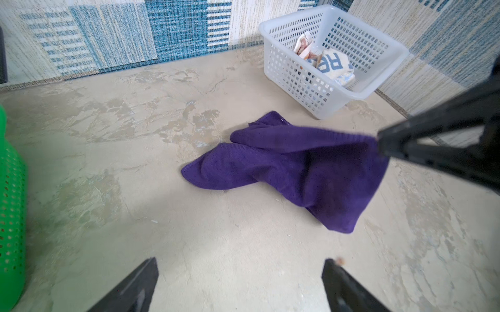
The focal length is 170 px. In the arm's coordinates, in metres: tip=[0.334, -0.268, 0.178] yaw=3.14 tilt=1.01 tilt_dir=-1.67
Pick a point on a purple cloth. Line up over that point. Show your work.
Purple cloth: at (310, 171)
Spot straight below the gripper: (220, 257)
Error right in the picture ≈ 0.138 m
Error up in the picture ≈ 0.111 m
Picture right, in the arm's axes = (cos(yaw), sin(yaw)) = (cos(3.14), sin(3.14)) = (-1.000, 0.002)
Picture up, in the arm's axes = (-sin(yaw), cos(yaw)) = (-0.002, -1.000)
Move = error right · picture right + error up · picture up = 0.138 · (-1.000, 0.002) + 0.111 · (-0.002, -1.000) = (-0.138, -0.111) m
Goal = tip + move = (0.334, -0.268) + (-0.138, -0.111) = (0.196, -0.379) m
Distance to move = √((-0.138)² + (-0.111)²) = 0.177 m
Lined up before the move (within 0.02 m)? 0.177 ≥ 0.02, so no
